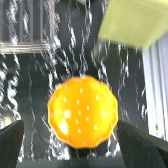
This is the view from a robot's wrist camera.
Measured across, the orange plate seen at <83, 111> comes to 194 mm.
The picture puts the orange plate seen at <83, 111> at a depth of 465 mm.
